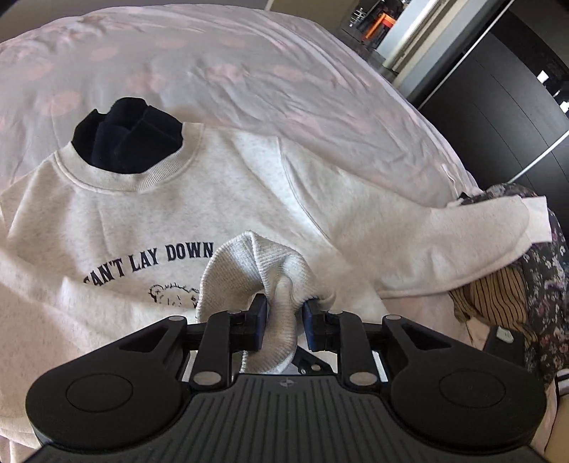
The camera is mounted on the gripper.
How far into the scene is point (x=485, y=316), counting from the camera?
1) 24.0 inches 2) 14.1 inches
2

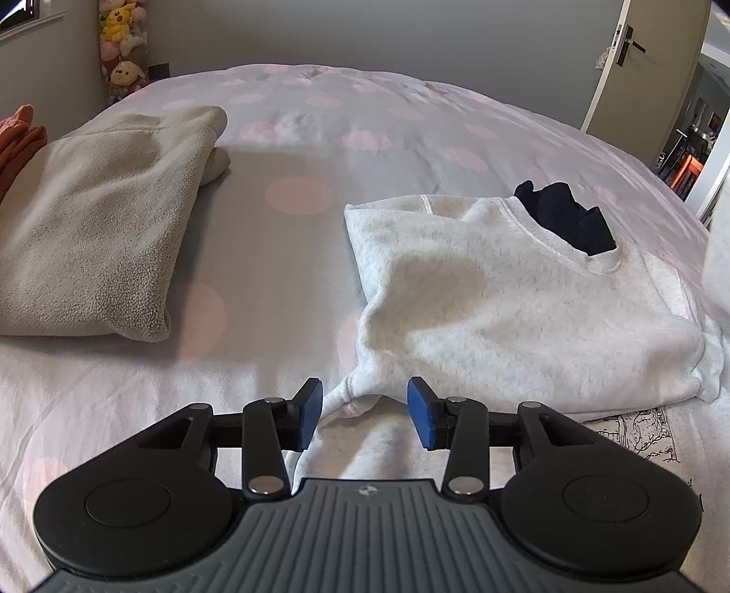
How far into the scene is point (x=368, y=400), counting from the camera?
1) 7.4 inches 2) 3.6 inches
1

